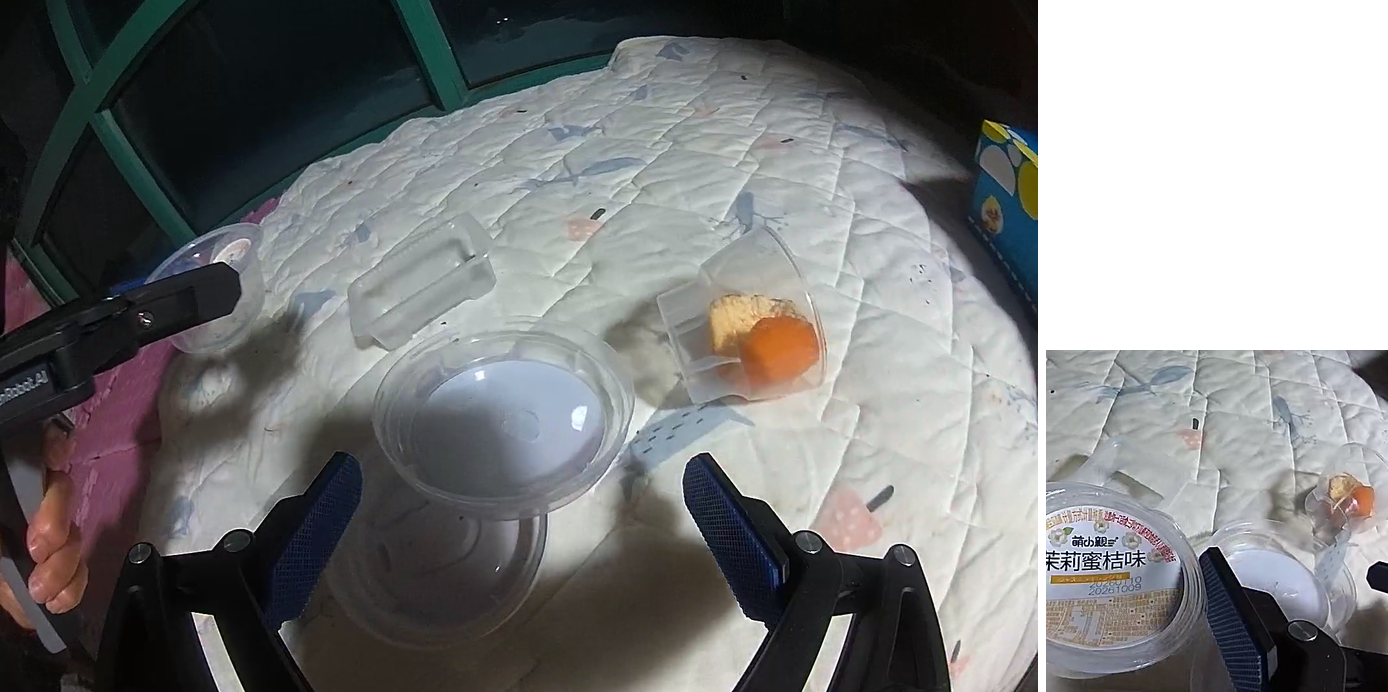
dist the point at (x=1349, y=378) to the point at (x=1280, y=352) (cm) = 8.8
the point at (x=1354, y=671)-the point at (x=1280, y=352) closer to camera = point at (x=1354, y=671)
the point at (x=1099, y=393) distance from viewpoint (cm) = 30.4
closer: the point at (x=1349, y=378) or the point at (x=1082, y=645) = point at (x=1082, y=645)
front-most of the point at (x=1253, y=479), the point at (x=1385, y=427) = point at (x=1253, y=479)
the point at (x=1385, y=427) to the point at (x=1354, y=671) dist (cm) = 36.5
